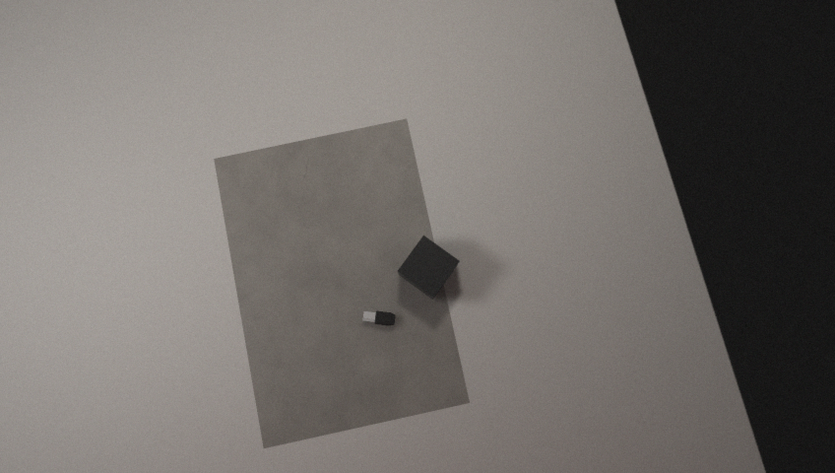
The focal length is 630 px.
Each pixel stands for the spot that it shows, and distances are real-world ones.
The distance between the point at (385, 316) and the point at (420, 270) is 8 cm.
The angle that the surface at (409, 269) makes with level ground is 0 degrees.
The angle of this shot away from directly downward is 9 degrees.
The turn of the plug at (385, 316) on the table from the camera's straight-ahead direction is 82 degrees.
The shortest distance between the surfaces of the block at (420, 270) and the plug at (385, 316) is 4 cm.
